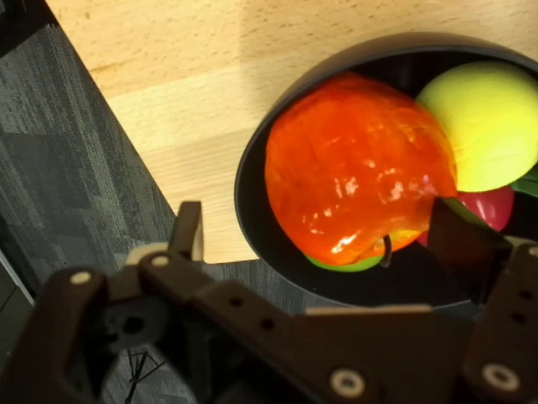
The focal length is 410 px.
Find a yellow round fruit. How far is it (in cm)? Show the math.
Pixel: (490, 124)
Edge pixels: (467, 64), (518, 178)
Apparent span = sqrt((518 - 467)**2 + (178 - 64)**2) = 125 px
Physical span ~ 5.4 cm
Distance = focal length * physical span / apparent span = 410 * 5.4 / 125 = 17.7 cm
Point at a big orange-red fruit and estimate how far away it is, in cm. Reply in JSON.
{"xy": [356, 163], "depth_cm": 15.3}
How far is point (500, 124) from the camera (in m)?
0.17
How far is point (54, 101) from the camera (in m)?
1.30
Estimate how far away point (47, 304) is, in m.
0.10
